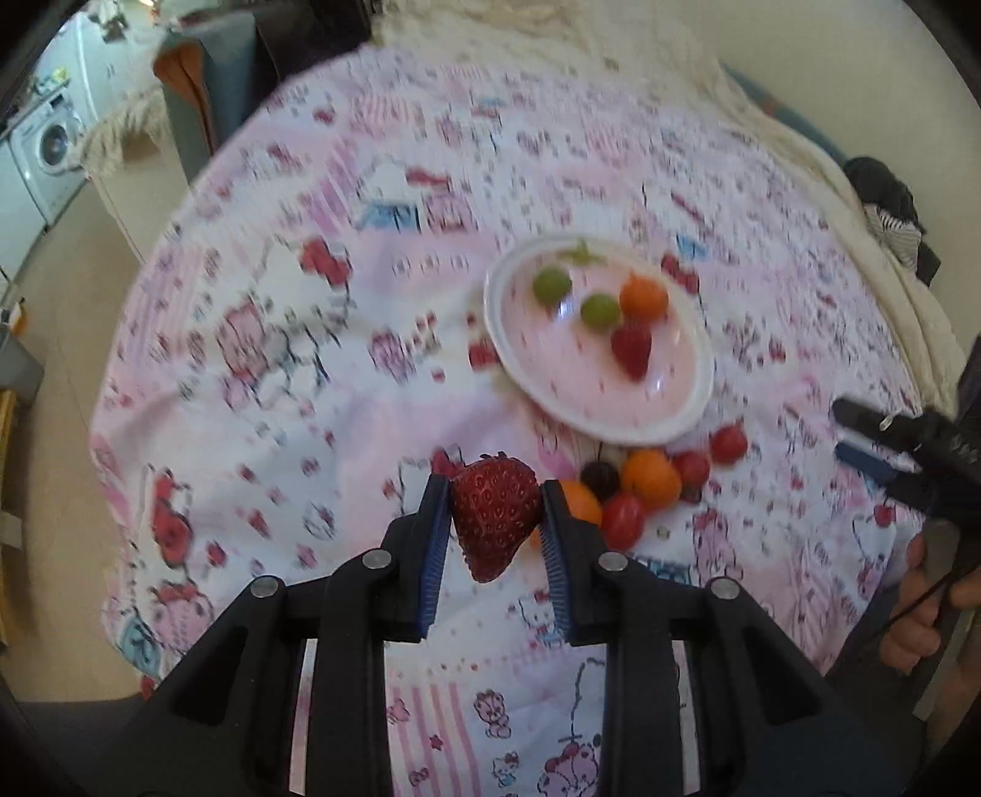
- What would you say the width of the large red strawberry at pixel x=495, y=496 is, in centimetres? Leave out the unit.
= 2.6
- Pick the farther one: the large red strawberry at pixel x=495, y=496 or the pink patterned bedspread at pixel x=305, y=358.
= pink patterned bedspread
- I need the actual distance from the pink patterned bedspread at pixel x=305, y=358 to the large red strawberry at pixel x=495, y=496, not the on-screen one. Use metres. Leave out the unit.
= 0.181
